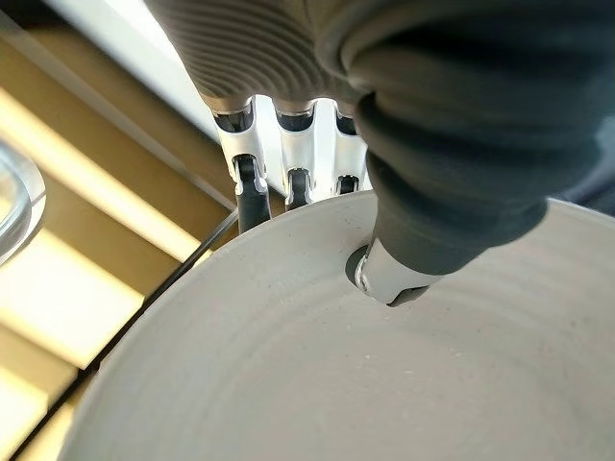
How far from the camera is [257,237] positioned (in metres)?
0.100

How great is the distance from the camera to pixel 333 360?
12.4 cm

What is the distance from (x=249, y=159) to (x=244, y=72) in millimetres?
62

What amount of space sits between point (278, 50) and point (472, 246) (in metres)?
0.063

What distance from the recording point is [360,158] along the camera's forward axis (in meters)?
0.140

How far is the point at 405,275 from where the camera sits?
0.081 metres

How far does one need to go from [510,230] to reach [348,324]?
77 mm

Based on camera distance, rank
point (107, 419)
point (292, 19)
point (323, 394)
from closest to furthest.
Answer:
point (292, 19) → point (107, 419) → point (323, 394)

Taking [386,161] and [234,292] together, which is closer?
[386,161]

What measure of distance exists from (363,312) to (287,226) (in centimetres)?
5.0

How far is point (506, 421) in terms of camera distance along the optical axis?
11.4cm

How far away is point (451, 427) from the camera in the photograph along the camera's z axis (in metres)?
0.115

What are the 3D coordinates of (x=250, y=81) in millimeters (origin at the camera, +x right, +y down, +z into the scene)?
(-18, -48, 87)

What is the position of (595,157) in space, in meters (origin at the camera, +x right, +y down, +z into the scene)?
(0.047, -0.015, 0.050)

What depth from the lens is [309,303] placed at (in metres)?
0.118

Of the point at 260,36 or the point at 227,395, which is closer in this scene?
the point at 260,36

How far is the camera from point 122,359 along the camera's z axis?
8.8 cm

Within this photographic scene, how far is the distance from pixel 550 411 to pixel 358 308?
80 millimetres

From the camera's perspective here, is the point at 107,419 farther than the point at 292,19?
Yes

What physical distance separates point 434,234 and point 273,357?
83 mm

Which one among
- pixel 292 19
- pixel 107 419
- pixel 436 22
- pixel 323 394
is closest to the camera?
pixel 436 22

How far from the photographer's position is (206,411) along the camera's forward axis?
10.7 cm

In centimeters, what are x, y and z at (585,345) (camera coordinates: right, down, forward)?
(10.3, 3.7, 11.4)
